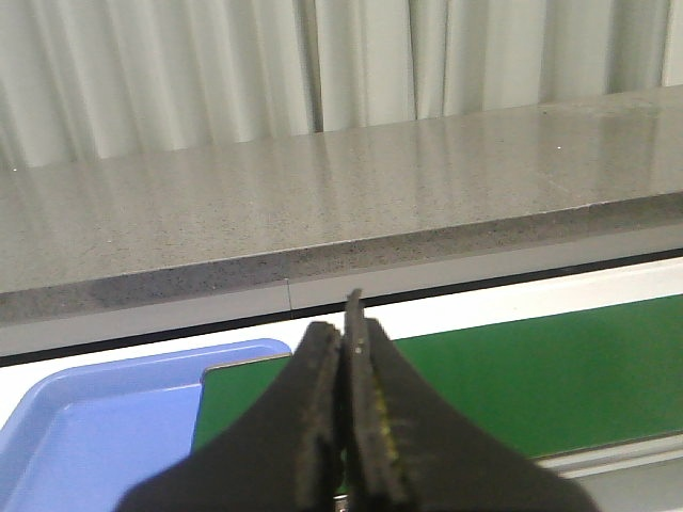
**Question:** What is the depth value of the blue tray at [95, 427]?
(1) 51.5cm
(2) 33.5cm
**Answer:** (1)

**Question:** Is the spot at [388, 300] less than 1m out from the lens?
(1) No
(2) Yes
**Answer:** (2)

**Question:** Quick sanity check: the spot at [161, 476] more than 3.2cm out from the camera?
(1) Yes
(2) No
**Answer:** (1)

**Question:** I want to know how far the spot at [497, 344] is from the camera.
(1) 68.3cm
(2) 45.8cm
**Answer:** (2)

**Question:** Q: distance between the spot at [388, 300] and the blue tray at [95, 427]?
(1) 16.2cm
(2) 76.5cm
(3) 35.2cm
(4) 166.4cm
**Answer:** (3)

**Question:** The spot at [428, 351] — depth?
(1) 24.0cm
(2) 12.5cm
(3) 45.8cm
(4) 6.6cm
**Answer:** (3)

